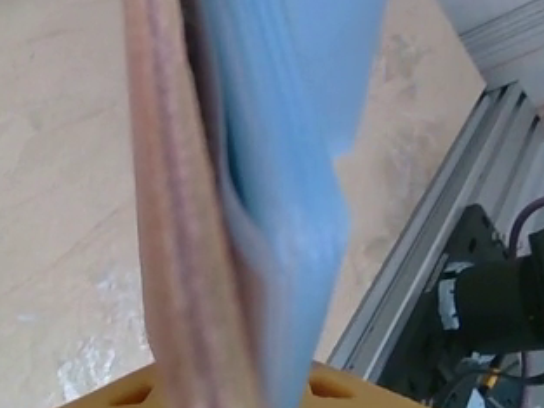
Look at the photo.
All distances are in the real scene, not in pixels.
The segment joining the spot at (0,165) and the spot at (87,209) has a length of 5 centimeters.
The segment joining the spot at (463,113) and the spot at (105,33) has a length of 37 centimeters.
The segment joining the spot at (383,304) and the spot at (414,327) has a length of 3 centimeters.
From where the picture was taken, the spot at (513,158) is about 66 centimeters away.
